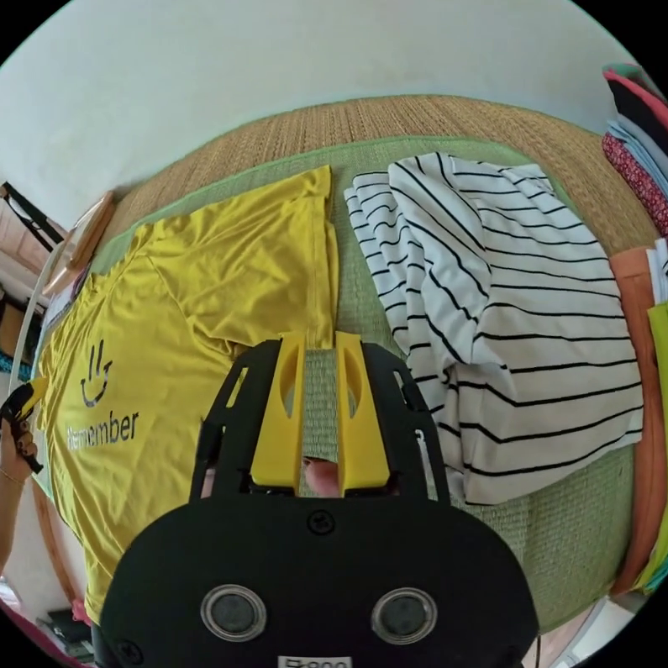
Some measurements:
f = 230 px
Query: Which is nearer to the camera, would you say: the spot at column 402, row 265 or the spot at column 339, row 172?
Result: The spot at column 402, row 265.
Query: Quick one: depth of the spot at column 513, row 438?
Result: ~10.6 centimeters.
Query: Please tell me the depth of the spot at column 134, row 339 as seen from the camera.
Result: ~27.0 centimeters.
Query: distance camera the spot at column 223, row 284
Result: ~25.5 centimeters.
